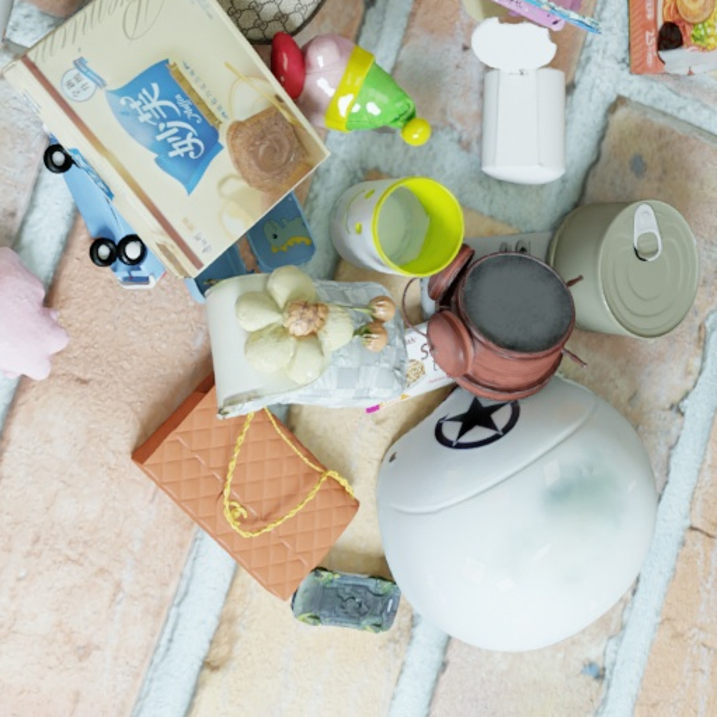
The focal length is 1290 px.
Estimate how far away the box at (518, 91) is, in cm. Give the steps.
Opposite edges: (515, 22), (528, 184)
True size across the view ≈ 14.3 cm
Size in pixels = √((528 - 515)² + (184 - 22)²) = 163 px
Depth = focal length · true size / size in pixels = 1290 · 14.3 / 163 = 113.2 cm
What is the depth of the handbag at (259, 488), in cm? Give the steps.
Opposite edges: (173, 412), (325, 556)
True size across the view ≈ 17.5 cm
Size in pixels = √((325 - 173)² + (556 - 412)²) = 209 px
Depth = focal length · true size / size in pixels = 1290 · 17.5 / 209 = 108.0 cm
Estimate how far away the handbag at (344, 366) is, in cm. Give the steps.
Opposite edges: (209, 342), (404, 343)
True size across the view ≈ 15.7 cm
Size in pixels = √((404 - 209)² + (343 - 342)²) = 195 px
Depth = focal length · true size / size in pixels = 1290 · 15.7 / 195 = 103.9 cm
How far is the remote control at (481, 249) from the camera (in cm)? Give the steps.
Opposite edges: (402, 304), (552, 234)
True size across the view ≈ 15.2 cm
Size in pixels = √((552 - 402)² + (304 - 234)²) = 166 px
Depth = focal length · true size / size in pixels = 1290 · 15.2 / 166 = 118.1 cm
